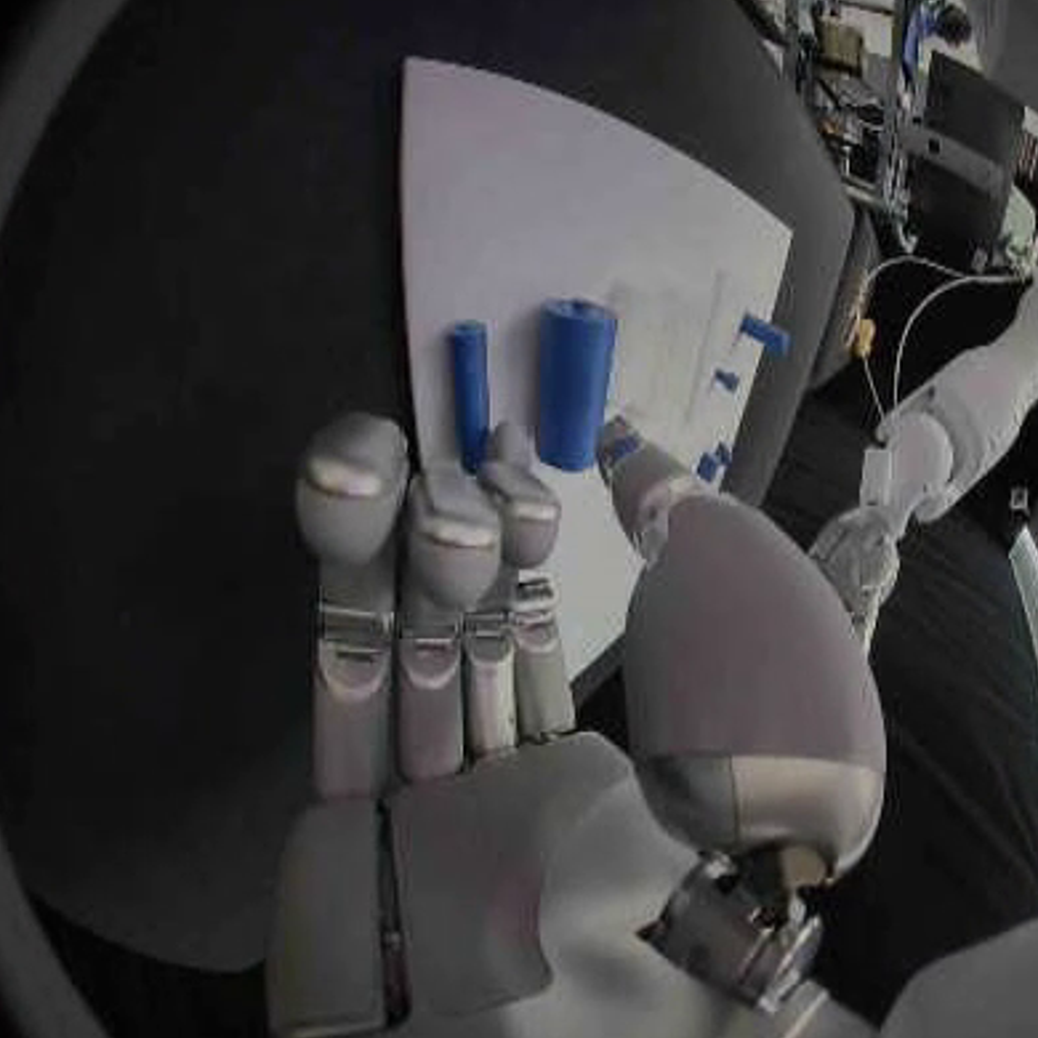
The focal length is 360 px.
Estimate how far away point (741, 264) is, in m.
0.251
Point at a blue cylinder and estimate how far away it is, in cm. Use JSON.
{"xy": [576, 339], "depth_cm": 13.7}
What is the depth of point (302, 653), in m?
0.138
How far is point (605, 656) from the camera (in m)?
0.453
